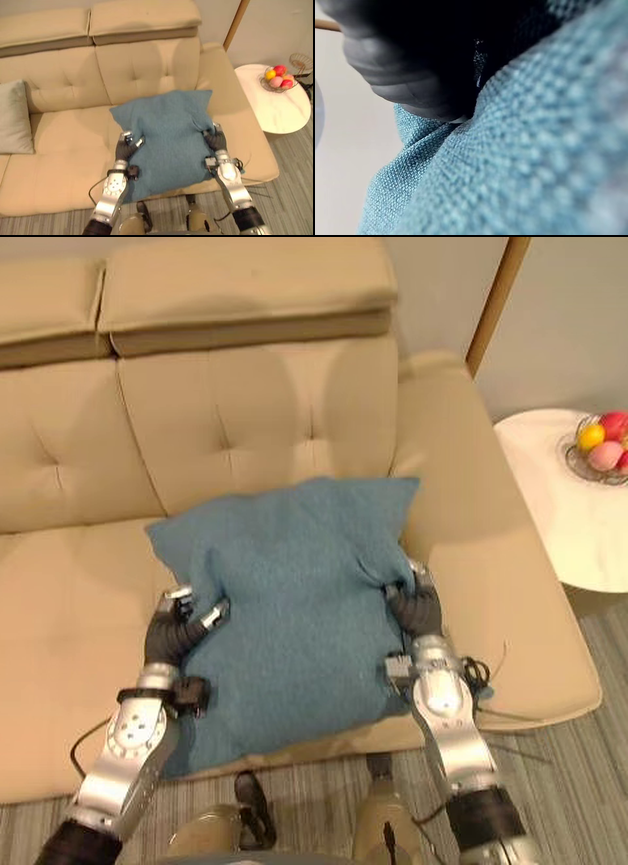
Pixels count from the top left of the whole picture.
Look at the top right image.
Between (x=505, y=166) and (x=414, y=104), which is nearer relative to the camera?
(x=505, y=166)

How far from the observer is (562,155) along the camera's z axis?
27mm

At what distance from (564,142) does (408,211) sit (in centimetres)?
7.3

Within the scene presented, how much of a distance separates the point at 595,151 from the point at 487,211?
0.025 m

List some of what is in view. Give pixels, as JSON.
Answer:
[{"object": "cushion cloth", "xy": [520, 146]}]

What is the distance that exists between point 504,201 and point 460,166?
0.060ft

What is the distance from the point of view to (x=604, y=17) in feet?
0.091

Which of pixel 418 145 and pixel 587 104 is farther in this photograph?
pixel 418 145

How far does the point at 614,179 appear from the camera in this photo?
0.96 inches

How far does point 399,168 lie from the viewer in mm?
82

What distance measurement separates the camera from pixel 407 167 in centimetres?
8.1

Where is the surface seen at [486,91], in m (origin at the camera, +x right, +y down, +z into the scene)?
(0.006, -0.010, 0.048)

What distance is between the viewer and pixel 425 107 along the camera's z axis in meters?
0.068

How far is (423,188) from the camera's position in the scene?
72 millimetres

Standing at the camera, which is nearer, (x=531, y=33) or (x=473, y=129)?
(x=531, y=33)

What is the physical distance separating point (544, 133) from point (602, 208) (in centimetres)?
1.5

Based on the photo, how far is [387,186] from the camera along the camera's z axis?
0.080 meters

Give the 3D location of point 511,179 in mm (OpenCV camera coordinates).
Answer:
(10, 12, 32)
